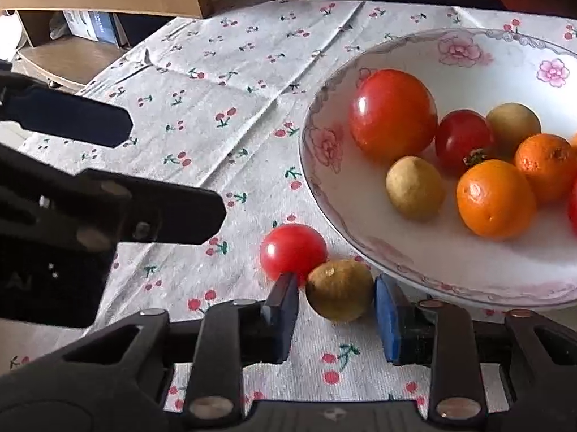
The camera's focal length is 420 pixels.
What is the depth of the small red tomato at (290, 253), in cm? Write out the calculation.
Real size: about 2.8 cm
Opposite edges: (268, 277), (314, 229)
Size in the image = sqrt((314 - 268)^2 + (277 - 229)^2) = 66 px
Distance = focal length * real size / size in the image = 420 * 2.8 / 66 = 17.8 cm
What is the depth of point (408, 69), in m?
0.24
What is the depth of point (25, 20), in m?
0.72
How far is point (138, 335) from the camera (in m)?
0.08
